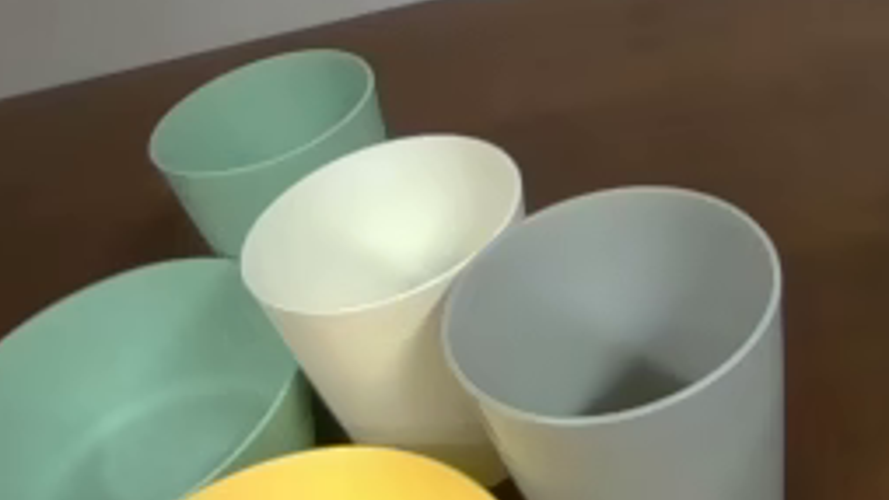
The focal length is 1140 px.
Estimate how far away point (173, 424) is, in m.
0.38
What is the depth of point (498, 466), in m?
0.31
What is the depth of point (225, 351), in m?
0.38
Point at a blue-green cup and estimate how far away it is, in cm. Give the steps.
Position in the image: (285, 113)
Edge pixels: (180, 201), (357, 59)
Size in pixels = √((357 − 180)² + (201 − 59)²) = 227 px
Real size ≈ 7.7 cm
Depth = focal length × real size ÷ size in pixels = 1140 × 7.7 ÷ 227 = 38.7 cm
